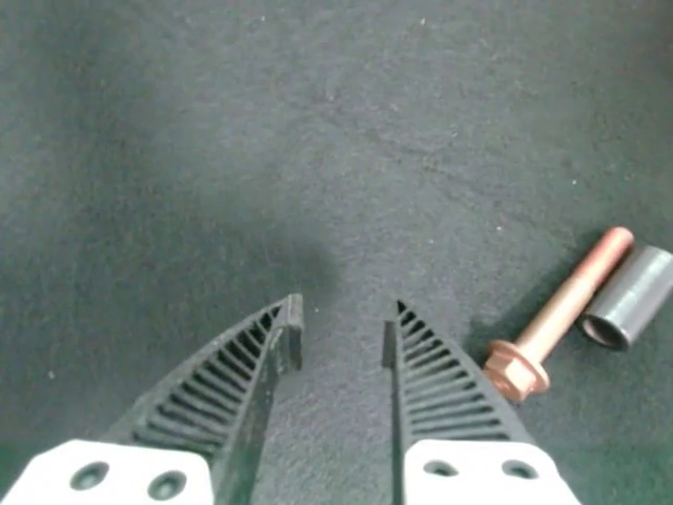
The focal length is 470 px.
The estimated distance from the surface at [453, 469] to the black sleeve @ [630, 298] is 109 mm.
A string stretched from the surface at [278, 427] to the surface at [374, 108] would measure 116 mm.
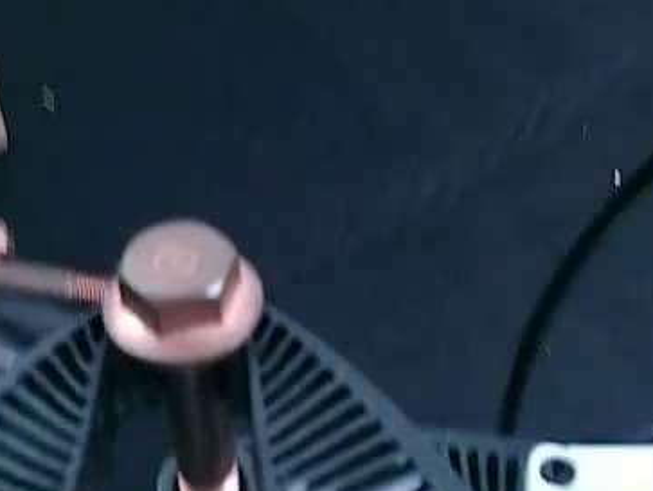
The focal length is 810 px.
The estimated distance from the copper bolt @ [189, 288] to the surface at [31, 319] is 181 mm.
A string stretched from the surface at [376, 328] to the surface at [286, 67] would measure 129 mm.
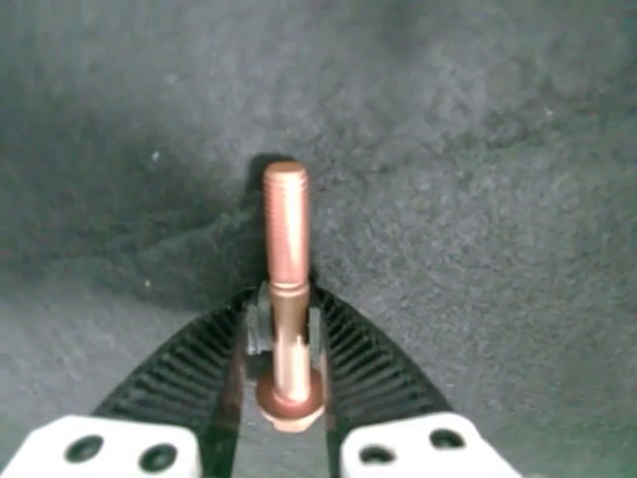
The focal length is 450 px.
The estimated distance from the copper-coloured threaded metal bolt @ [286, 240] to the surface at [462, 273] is 50 mm.
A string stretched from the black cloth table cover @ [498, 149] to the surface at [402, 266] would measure 38 mm.
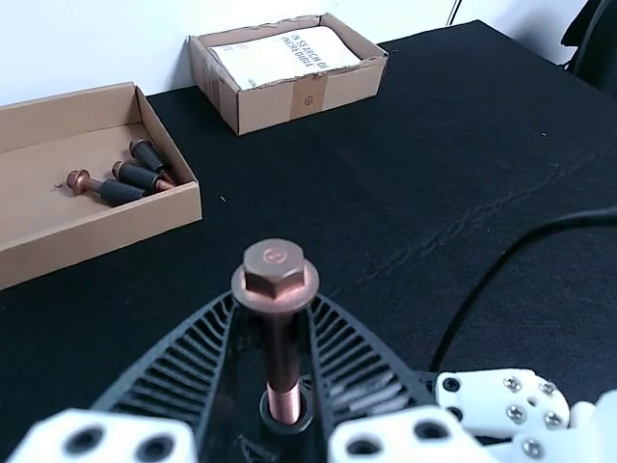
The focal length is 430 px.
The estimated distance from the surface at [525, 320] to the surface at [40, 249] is 350 mm.
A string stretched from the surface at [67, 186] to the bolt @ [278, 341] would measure 312 mm.
